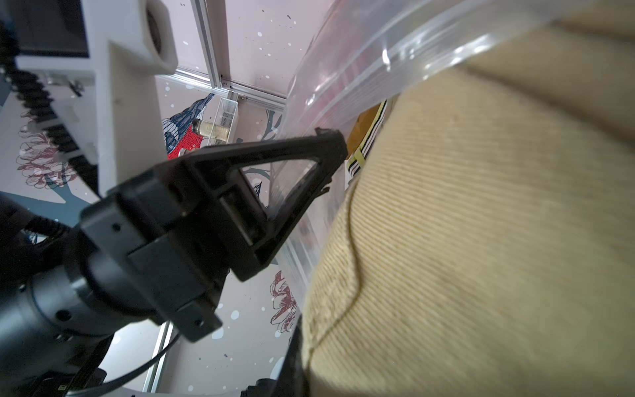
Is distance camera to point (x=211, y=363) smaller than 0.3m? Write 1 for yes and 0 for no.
0
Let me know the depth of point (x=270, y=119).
The camera sees point (x=270, y=119) at a depth of 0.844m.
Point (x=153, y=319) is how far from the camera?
The distance between the lens and point (x=153, y=319) is 0.114m.
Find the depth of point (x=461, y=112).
Seen from the camera, point (x=461, y=112) lies at a depth of 0.052m.
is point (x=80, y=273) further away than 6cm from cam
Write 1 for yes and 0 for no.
1
